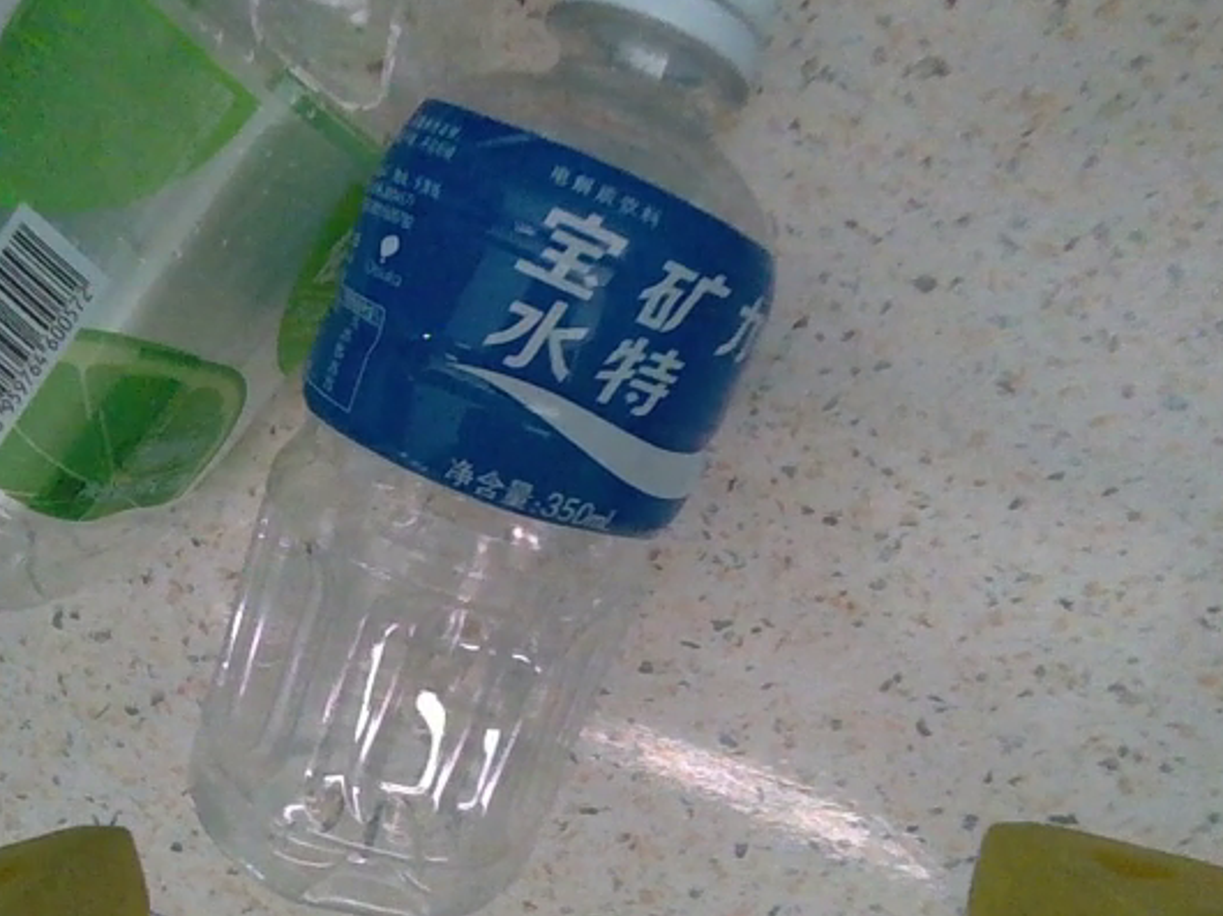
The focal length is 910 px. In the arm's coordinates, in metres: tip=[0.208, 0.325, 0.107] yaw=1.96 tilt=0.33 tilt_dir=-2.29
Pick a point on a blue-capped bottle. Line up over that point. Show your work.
Blue-capped bottle: at (545, 324)
Spot straight below the gripper: (621, 630)
Error right in the picture ≈ -0.006 m
Error up in the picture ≈ 0.057 m
Picture right, in the arm's axes = (cos(yaw), sin(yaw)) = (cos(1.96), sin(1.96)) = (-0.379, 0.925)
Picture up, in the arm's axes = (-sin(yaw), cos(yaw)) = (-0.925, -0.379)
Move = error right × picture right + error up × picture up = -0.006 × (-0.379, 0.925) + 0.057 × (-0.925, -0.379) = (-0.050, -0.027) m
Goal = tip + move = (0.208, 0.325) + (-0.050, -0.027) = (0.158, 0.298) m
Distance to move = √((-0.050)² + (-0.027)²) = 0.057 m
Lined up already (within 0.02 m)? 0.057 ≥ 0.02, so no
